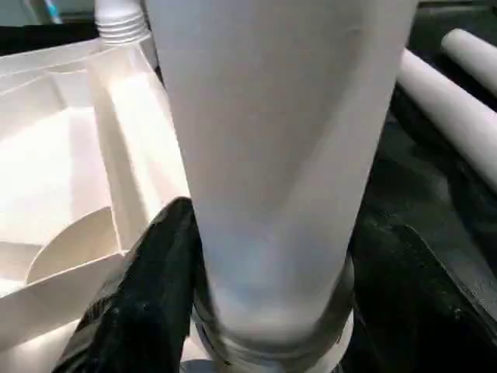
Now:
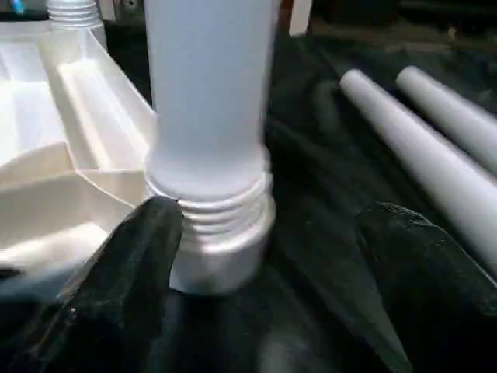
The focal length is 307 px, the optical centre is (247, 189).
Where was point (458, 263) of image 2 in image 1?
on the gripper
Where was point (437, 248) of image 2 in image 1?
on the gripper
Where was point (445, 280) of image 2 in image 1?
on the gripper
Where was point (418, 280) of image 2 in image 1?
on the gripper
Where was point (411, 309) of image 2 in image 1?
on the gripper
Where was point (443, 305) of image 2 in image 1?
on the gripper
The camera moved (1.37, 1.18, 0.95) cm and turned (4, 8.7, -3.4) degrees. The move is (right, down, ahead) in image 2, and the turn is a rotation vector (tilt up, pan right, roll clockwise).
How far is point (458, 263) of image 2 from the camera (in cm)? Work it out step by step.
Same point in image 1: it moves with the camera, so can't triangulate
Depth by eye ≈ 7.0 cm
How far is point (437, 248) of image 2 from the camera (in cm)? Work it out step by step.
Same point in image 1: it moves with the camera, so can't triangulate
Depth by eye ≈ 7.5 cm
